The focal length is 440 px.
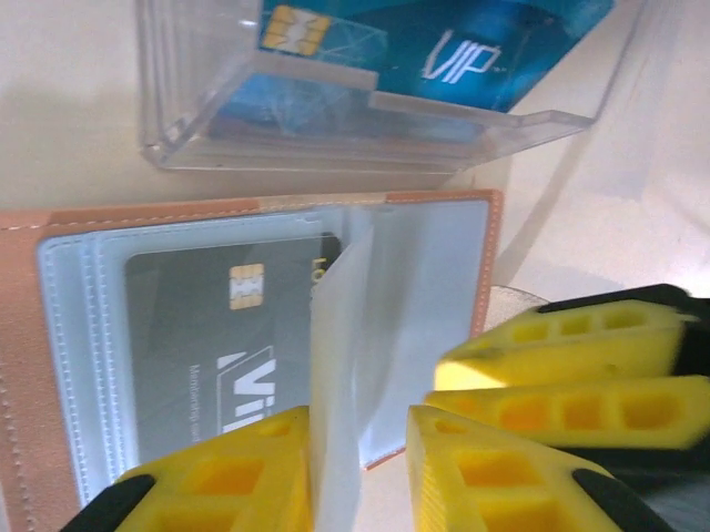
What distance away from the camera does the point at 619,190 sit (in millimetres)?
247

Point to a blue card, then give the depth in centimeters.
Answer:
(466, 50), 10.1 centimeters

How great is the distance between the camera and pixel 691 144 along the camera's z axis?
0.982 ft

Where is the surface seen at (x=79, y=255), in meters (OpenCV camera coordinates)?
(-0.058, -0.002, 0.091)

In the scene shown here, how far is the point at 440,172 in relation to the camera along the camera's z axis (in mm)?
152

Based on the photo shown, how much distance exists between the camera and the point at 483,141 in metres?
0.161

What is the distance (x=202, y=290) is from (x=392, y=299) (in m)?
0.063

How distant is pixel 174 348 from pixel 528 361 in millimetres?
92

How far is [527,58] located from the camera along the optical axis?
0.112 m

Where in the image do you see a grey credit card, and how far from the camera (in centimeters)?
(211, 344), 11.0 centimeters

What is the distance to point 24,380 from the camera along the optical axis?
9.1 centimetres

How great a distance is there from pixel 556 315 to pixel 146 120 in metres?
0.119

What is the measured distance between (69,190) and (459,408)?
3.83 inches

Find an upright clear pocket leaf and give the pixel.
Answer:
(338, 333)

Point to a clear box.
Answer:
[183,111]

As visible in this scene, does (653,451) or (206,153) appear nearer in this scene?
(653,451)

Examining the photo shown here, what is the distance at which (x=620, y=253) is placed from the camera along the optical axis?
0.899ft

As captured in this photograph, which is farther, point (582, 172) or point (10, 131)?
point (582, 172)

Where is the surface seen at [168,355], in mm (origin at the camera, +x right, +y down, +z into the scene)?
(-45, 22, 105)

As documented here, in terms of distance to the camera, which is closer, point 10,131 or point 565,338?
point 10,131

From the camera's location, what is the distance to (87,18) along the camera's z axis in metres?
0.081
